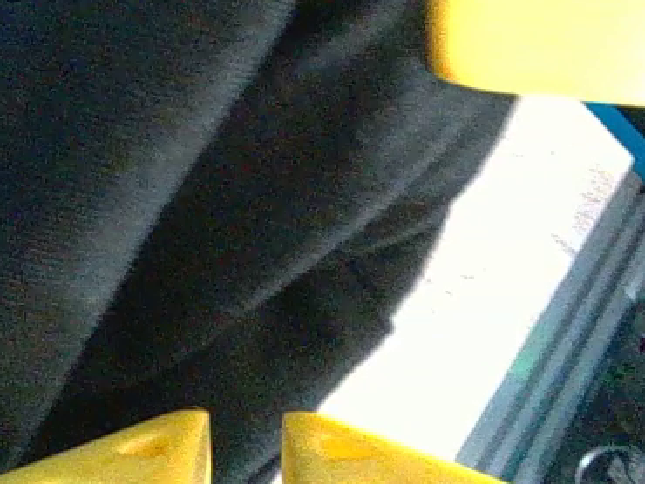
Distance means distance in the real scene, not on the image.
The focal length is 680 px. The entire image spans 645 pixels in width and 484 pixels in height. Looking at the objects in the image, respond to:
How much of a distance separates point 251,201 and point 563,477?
388mm

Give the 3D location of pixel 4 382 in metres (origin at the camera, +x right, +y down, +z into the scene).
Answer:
(-0.038, 0.017, 0.078)

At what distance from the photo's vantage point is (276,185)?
91 mm

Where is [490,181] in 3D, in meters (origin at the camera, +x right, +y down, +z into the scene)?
(0.123, -0.045, 0.520)

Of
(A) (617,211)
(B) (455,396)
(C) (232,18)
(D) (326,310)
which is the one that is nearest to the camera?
(C) (232,18)

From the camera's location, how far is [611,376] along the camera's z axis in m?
0.475

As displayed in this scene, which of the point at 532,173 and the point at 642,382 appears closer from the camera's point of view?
the point at 642,382

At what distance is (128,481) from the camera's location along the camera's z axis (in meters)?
0.070

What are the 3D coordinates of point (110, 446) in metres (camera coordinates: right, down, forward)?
(-0.024, 0.023, 0.077)

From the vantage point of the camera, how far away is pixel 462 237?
475 millimetres

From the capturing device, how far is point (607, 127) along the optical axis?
672 mm

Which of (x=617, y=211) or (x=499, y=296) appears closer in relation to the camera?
(x=499, y=296)

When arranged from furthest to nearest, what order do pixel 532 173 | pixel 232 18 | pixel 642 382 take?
pixel 532 173, pixel 642 382, pixel 232 18

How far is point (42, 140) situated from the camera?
72mm

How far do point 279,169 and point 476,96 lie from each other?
27mm

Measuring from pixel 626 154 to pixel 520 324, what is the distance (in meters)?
0.267

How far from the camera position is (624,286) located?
555 mm

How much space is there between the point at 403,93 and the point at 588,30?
0.070 feet

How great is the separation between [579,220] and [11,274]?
54.0 centimetres

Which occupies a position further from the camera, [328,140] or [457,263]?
[457,263]

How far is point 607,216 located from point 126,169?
1.888 feet

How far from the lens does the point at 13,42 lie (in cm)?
7.4

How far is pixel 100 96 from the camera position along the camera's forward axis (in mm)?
70
